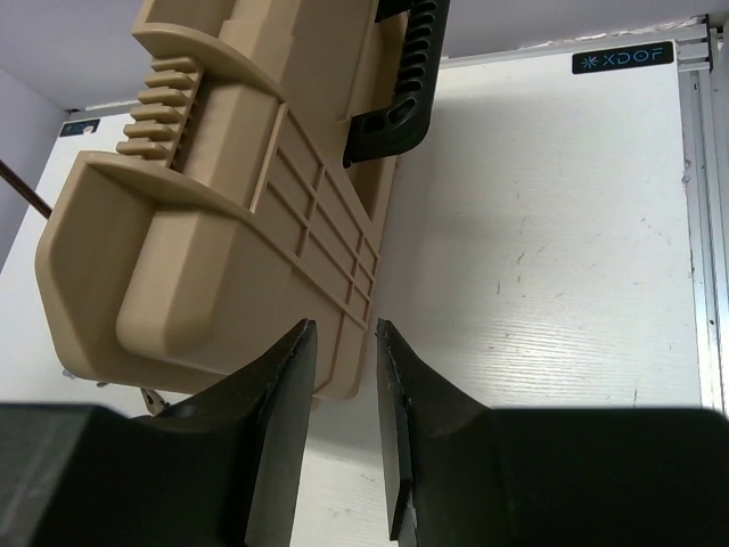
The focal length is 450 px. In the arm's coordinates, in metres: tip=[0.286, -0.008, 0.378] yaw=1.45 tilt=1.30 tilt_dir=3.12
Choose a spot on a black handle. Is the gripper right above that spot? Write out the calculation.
Black handle: pixel (385, 131)
Where the gripper would land: (475, 422)
Gap right in the image ≈ 0.000 m
Gap up in the image ≈ 0.128 m
Image right, in the arm's axes = (cos(yaw), sin(yaw)) = (cos(1.45), sin(1.45)) = (0.121, 0.993)
Image up, in the arm's axes = (-sin(yaw), cos(yaw)) = (-0.993, 0.121)
Move = gap right × image right + gap up × image up = 0.000 × (0.121, 0.993) + 0.128 × (-0.993, 0.121) = (-0.127, 0.015) m
Goal = tip + move = (0.286, -0.008) + (-0.127, 0.015) = (0.159, 0.007) m
Distance to move = √((-0.127)² + 0.015²) = 0.128 m
Lined up (within 0.02 m)? 0.128 ≥ 0.02, so no
